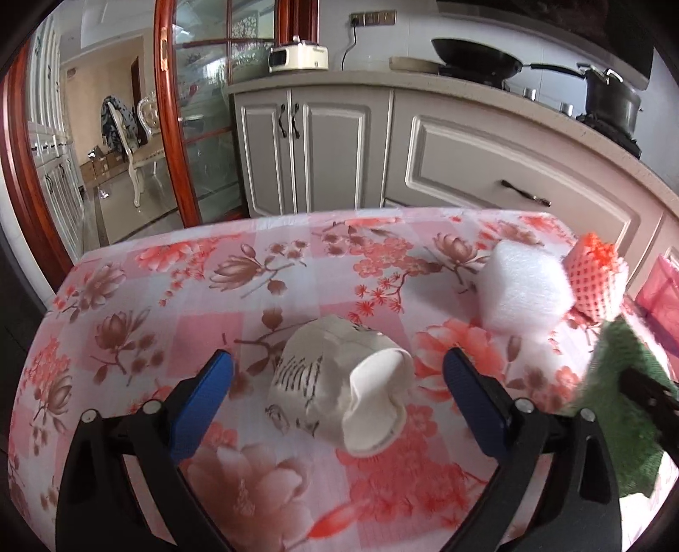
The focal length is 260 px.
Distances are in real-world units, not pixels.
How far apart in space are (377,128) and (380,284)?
1.922 feet

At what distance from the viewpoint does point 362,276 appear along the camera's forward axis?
0.224 m

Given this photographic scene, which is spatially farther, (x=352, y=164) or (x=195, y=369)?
(x=352, y=164)

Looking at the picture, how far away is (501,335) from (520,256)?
0.211ft

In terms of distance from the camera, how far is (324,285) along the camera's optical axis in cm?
21.5

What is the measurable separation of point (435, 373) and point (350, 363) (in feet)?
0.287

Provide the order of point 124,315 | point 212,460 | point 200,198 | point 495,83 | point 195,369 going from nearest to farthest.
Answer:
point 212,460 < point 195,369 < point 124,315 < point 495,83 < point 200,198

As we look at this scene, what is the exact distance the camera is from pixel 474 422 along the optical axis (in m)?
0.079

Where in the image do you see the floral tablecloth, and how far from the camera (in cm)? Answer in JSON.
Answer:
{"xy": [161, 306], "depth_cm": 19.2}

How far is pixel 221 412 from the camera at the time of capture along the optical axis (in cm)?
13.2

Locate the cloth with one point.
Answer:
(615, 365)

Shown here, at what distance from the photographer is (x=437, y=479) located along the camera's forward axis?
0.104m

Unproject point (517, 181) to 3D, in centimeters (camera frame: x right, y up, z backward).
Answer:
(40.9, 22.3, -46.4)

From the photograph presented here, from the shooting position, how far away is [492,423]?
2.61 inches

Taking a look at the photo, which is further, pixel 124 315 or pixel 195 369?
pixel 124 315

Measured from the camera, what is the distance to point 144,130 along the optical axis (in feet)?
7.024

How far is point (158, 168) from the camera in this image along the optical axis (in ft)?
7.235

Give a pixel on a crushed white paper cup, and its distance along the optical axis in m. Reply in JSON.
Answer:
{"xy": [344, 395], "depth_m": 0.092}

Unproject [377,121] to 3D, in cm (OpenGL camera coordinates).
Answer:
(10.7, 42.5, -60.9)

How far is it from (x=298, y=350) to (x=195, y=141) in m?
1.344
